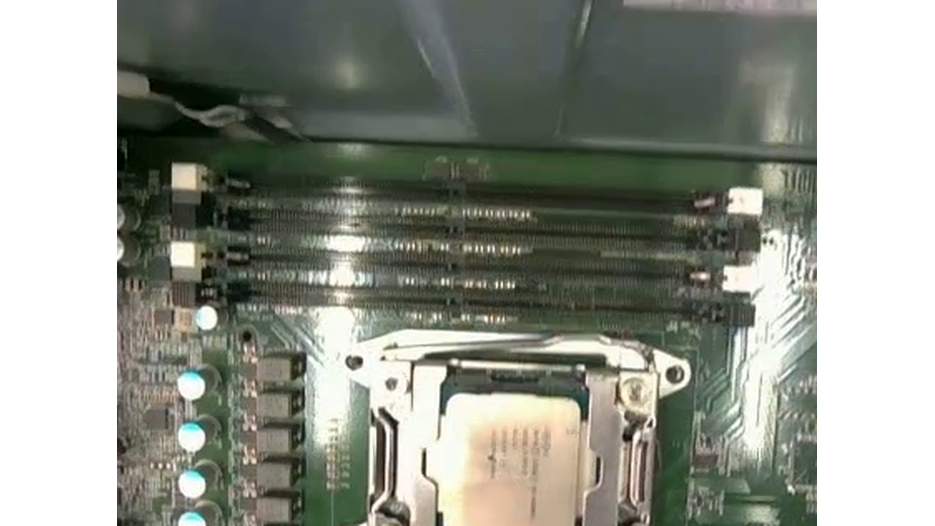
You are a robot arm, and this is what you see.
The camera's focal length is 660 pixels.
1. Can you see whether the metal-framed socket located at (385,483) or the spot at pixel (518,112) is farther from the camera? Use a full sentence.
Depth comparison of the metal-framed socket located at (385,483) and the spot at pixel (518,112): the farther is the metal-framed socket located at (385,483).
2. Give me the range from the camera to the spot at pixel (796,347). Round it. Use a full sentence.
The distance from the camera to the spot at pixel (796,347) is 0.19 metres.
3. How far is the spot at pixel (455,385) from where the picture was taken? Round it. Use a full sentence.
The z-distance from the camera to the spot at pixel (455,385) is 0.19 metres.
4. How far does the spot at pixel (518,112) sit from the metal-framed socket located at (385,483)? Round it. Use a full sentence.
Between the metal-framed socket located at (385,483) and the spot at pixel (518,112), the distance is 0.11 metres.
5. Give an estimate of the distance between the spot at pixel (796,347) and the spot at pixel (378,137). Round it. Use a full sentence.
The spot at pixel (796,347) and the spot at pixel (378,137) are 0.14 metres apart.
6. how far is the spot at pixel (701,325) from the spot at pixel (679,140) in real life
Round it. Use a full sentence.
The spot at pixel (679,140) and the spot at pixel (701,325) sit about 0.05 metres from each other.
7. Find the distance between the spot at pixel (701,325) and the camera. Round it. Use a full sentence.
The camera is separated from the spot at pixel (701,325) by 0.19 metres.
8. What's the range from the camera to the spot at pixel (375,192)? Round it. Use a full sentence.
From the look of it, the spot at pixel (375,192) is 0.20 metres from the camera.
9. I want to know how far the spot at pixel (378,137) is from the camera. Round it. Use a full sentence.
Seen from the camera, the spot at pixel (378,137) lies at a depth of 0.20 metres.
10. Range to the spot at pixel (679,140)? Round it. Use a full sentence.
From the look of it, the spot at pixel (679,140) is 0.18 metres from the camera.
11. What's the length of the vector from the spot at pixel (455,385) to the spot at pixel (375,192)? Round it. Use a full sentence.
A straight line from the spot at pixel (455,385) to the spot at pixel (375,192) would be 0.06 metres long.
